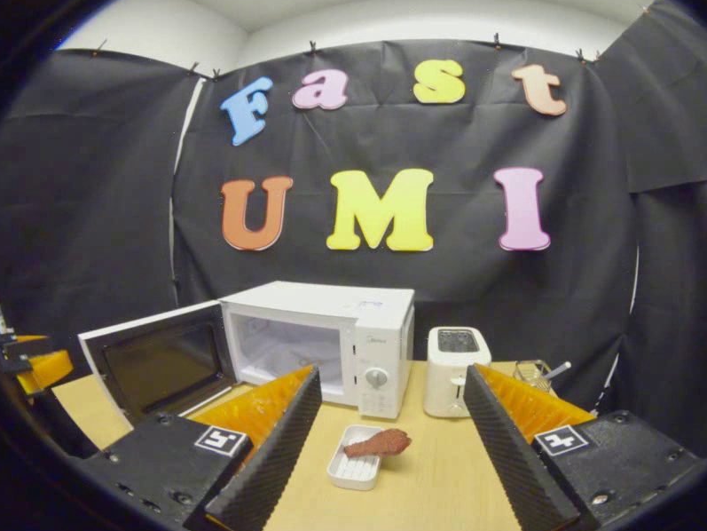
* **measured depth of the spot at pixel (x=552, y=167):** 71.3 centimetres.
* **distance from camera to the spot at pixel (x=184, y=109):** 97.7 centimetres.
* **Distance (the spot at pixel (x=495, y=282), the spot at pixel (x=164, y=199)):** 132.1 centimetres.
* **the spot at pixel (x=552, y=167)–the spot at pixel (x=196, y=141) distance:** 137.3 centimetres.
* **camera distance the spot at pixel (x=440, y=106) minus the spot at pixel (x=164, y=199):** -15.3 centimetres.
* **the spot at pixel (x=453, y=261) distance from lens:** 85.6 centimetres.
